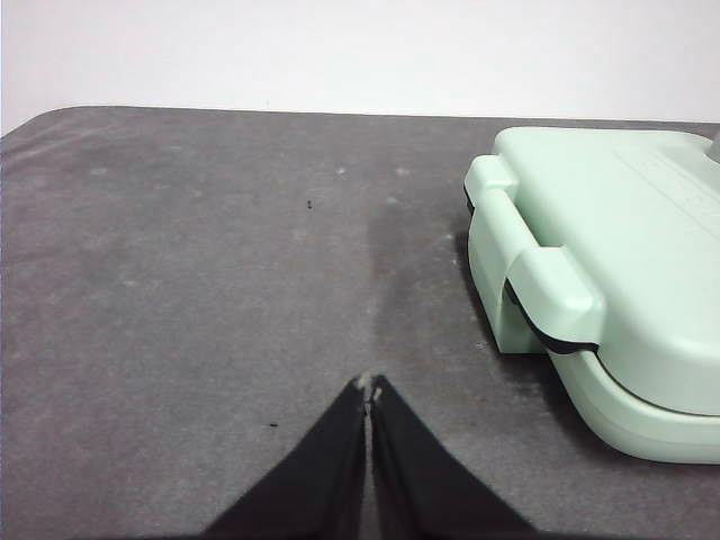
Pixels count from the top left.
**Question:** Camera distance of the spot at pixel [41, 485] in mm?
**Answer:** 221 mm

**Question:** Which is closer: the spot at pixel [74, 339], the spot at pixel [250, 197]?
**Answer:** The spot at pixel [74, 339]

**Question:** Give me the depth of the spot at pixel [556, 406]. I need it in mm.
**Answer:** 271 mm

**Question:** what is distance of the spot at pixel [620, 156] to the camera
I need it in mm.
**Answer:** 336 mm

